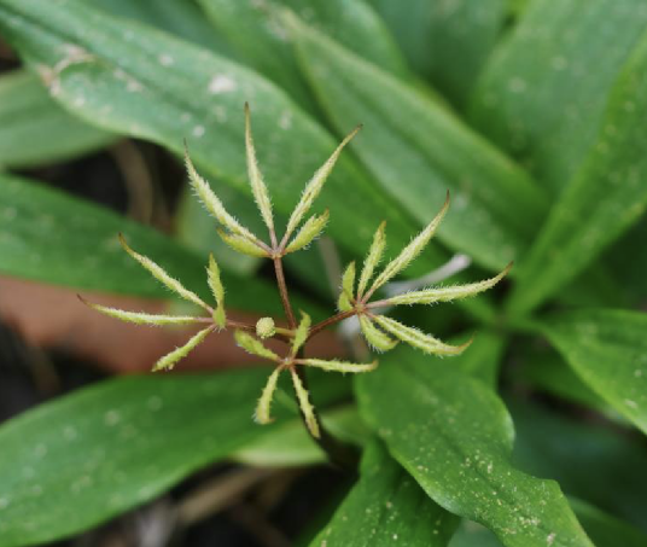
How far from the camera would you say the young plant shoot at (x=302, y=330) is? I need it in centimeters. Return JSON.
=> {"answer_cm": 26.2}
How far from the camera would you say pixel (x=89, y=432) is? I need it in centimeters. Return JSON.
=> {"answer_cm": 38.4}
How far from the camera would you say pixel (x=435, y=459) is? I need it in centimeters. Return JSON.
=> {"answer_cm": 30.5}
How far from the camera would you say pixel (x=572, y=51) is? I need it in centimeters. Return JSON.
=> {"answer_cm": 38.6}
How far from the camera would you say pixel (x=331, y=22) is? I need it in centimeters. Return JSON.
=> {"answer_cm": 39.2}
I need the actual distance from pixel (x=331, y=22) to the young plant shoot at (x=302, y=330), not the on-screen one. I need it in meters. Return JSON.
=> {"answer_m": 0.158}
